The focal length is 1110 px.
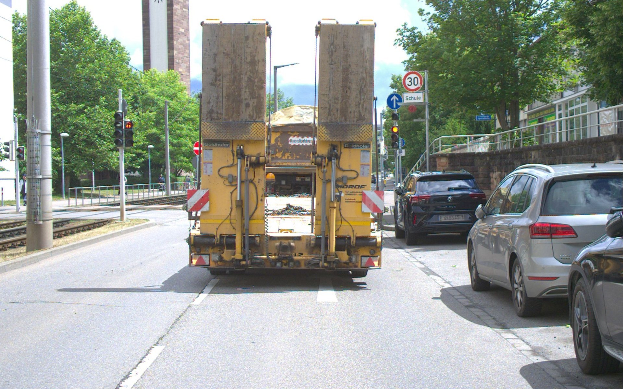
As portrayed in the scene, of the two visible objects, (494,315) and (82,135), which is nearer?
(494,315)

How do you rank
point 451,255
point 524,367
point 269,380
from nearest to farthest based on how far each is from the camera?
1. point 269,380
2. point 524,367
3. point 451,255

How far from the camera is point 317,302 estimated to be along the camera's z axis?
521 inches

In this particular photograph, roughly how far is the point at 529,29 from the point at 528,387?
24.9m

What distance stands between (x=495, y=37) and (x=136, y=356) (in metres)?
24.3

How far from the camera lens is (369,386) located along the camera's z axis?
8125mm

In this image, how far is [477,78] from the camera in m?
33.4

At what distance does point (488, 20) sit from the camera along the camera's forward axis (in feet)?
113

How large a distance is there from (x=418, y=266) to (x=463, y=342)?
8.36m

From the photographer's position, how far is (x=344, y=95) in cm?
1420

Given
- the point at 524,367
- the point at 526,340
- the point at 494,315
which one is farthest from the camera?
the point at 494,315

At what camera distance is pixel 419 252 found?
71.4 ft

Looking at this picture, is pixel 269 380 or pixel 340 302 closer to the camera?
pixel 269 380

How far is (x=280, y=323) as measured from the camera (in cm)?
1144

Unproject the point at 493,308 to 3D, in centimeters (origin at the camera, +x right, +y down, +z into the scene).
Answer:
(211, 135, 1281)

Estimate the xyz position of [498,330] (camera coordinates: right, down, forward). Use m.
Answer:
(1.87, 1.38, 11.00)

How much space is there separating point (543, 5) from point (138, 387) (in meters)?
28.6

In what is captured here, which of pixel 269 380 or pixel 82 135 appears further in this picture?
pixel 82 135

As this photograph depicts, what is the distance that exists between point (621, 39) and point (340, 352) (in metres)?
16.2

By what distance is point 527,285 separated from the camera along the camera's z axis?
11.6 meters

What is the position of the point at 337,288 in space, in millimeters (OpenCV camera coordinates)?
(383, 1304, 14965)

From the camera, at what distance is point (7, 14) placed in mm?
62122

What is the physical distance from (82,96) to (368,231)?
6368 centimetres
